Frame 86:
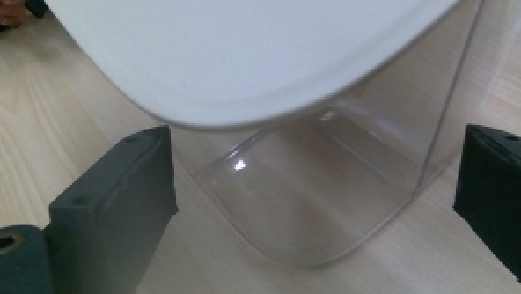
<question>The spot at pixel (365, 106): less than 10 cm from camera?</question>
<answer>No</answer>
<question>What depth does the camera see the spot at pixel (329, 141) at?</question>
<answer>21.4 cm</answer>
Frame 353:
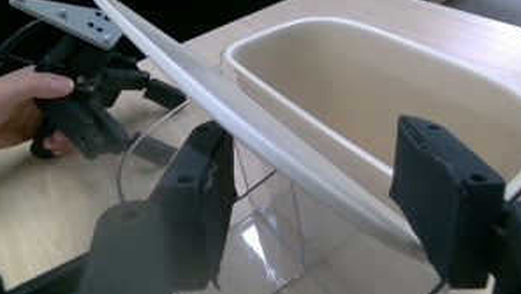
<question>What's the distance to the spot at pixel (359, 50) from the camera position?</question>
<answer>21.9 cm</answer>
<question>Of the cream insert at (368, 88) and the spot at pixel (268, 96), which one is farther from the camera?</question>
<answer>The cream insert at (368, 88)</answer>
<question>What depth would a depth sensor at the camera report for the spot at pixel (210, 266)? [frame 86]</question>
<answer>18.1 cm</answer>
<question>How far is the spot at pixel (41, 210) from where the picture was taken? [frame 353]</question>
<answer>35.1 cm</answer>
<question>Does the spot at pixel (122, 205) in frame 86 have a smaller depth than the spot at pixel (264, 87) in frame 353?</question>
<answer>Yes</answer>
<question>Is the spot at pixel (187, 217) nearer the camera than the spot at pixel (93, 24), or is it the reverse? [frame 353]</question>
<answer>The spot at pixel (187, 217)</answer>
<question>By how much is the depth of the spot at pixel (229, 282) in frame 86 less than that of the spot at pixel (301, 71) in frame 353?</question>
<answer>7.1 cm</answer>
